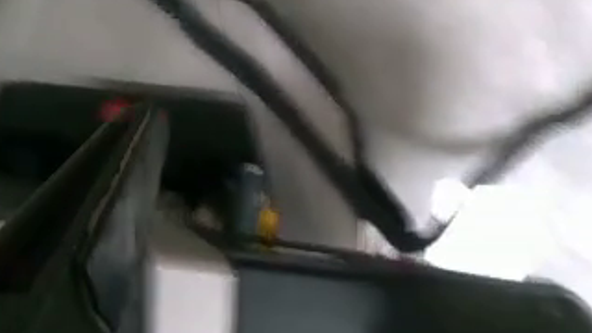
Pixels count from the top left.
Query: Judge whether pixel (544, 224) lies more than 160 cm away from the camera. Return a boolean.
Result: False
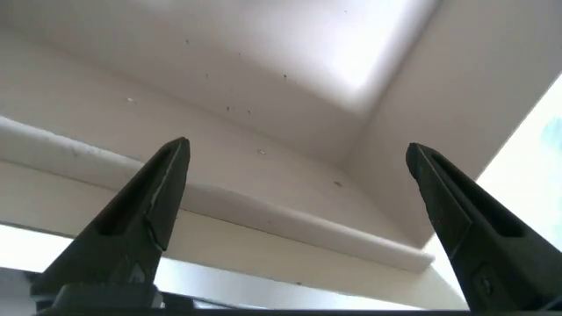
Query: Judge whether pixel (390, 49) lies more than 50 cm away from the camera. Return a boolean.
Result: False
